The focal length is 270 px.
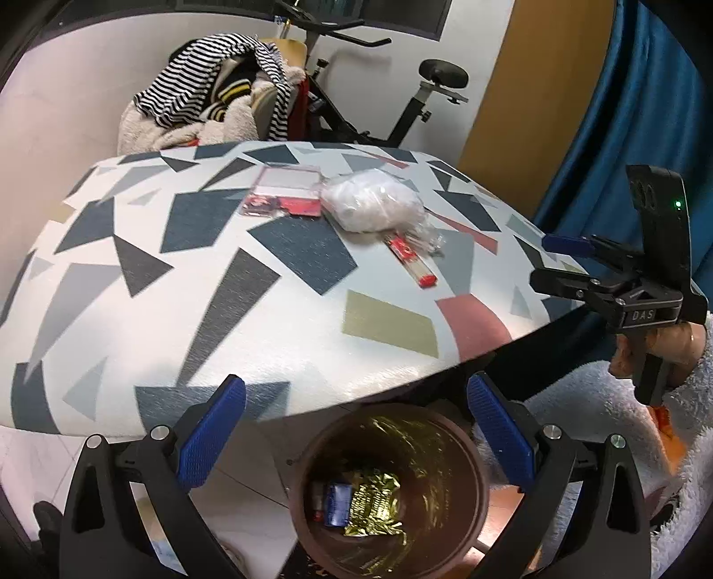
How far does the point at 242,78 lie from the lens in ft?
1.939

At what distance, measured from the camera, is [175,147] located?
607 millimetres

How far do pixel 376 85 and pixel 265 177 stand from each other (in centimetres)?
114.6

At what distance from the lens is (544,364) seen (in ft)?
1.840

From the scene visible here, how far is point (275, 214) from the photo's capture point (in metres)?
0.321

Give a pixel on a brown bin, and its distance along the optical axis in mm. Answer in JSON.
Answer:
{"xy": [392, 485], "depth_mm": 441}

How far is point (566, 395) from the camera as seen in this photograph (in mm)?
283

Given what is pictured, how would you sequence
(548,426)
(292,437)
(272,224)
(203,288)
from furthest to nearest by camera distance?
(292,437) > (272,224) > (203,288) > (548,426)

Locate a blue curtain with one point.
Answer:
[645,111]

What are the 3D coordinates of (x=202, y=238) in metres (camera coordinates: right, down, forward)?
(-0.167, -0.064, 0.265)

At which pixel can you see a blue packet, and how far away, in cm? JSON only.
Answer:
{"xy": [337, 503], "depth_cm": 35.5}

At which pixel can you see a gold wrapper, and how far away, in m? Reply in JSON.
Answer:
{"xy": [374, 503], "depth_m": 0.408}

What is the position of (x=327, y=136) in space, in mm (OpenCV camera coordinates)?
(-120, -716, 1077)

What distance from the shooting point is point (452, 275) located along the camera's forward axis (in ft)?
1.006

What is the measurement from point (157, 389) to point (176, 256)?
14.6 cm

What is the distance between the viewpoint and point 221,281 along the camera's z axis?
9.09 inches

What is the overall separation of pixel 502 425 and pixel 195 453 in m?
0.103

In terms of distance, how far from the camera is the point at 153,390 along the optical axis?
0.148m

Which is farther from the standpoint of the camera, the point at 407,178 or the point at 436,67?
the point at 436,67

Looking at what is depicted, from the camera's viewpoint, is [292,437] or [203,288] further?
[292,437]

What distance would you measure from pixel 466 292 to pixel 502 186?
2.046 feet
